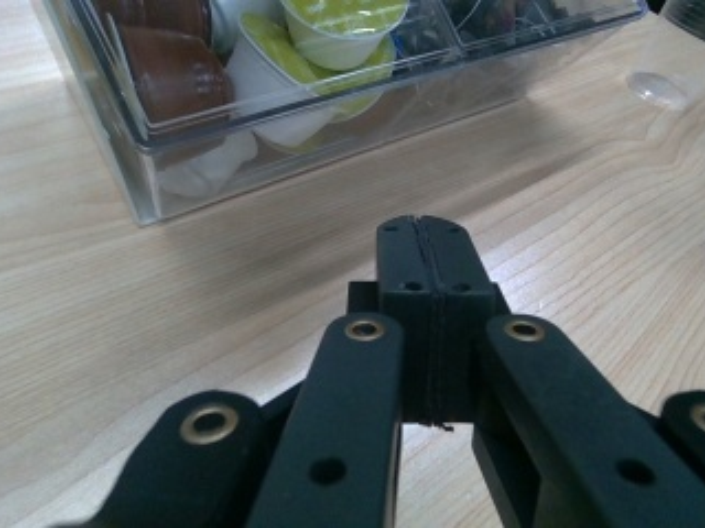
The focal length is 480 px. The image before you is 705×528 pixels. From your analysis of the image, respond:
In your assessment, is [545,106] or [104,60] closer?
[104,60]

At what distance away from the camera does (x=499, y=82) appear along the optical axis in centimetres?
25.5

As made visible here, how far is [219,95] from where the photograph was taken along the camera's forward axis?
0.561 feet

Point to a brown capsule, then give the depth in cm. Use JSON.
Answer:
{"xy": [177, 73], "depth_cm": 16.1}

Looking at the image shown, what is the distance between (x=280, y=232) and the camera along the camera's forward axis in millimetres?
231

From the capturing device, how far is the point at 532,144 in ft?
0.956

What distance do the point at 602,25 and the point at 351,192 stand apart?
0.498ft

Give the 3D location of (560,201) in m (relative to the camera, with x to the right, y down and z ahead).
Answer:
(0.118, -0.036, 0.262)

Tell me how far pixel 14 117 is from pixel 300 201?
0.157m

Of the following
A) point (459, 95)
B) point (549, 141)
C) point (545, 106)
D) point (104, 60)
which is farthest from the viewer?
point (545, 106)

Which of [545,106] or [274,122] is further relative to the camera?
[545,106]

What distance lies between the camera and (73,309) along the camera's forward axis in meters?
0.198

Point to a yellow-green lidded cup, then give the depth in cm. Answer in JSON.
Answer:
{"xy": [344, 25], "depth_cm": 17.9}

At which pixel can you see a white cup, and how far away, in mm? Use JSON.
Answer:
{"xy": [274, 82], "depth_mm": 172}

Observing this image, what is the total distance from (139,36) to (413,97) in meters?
0.117

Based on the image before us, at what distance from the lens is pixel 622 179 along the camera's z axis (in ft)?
0.918

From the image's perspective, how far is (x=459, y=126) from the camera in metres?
0.293

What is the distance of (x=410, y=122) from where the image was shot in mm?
256

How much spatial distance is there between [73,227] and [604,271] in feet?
0.833

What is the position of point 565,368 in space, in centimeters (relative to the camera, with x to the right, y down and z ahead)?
(3.0, 1.5, 6.6)
